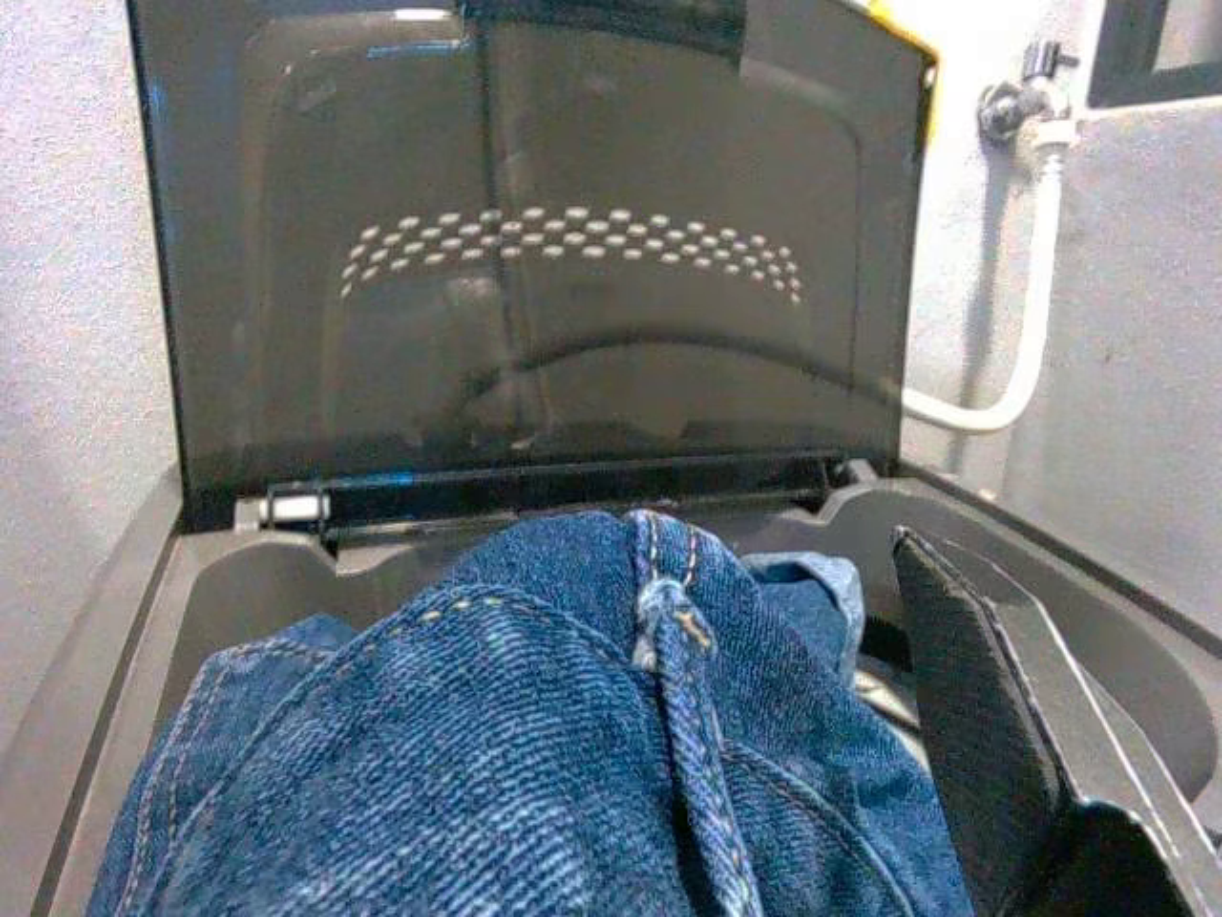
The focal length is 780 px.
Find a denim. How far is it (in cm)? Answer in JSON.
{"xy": [608, 721], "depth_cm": 8.0}
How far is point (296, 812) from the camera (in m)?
0.074
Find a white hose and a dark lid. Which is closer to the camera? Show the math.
White hose: at (1054, 138), depth ≈ 65.9 cm
Dark lid: at (482, 234), depth ≈ 40.1 cm
Depths: 40.1 < 65.9
Answer: dark lid
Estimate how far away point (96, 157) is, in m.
0.480
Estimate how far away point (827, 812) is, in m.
0.106
